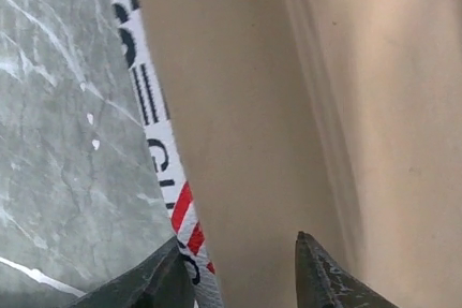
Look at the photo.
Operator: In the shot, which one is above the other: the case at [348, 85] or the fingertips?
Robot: the case at [348, 85]
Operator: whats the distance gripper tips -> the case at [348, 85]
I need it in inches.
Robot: 2.3
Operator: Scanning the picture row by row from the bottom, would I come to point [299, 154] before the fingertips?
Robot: no
